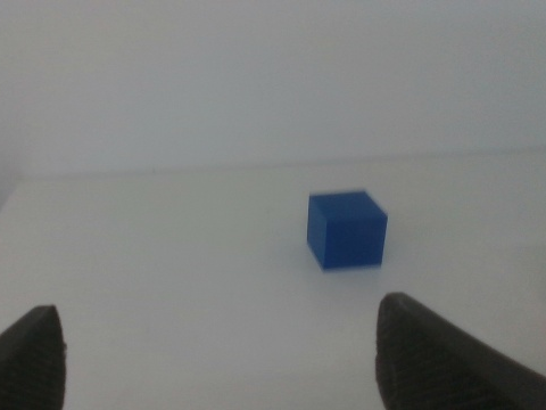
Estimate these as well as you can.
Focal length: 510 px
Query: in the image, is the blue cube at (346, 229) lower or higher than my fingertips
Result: higher
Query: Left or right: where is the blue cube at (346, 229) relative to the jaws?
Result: right
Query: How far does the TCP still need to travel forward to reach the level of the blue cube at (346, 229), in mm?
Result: 288 mm
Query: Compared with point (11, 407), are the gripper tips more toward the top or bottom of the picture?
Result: top
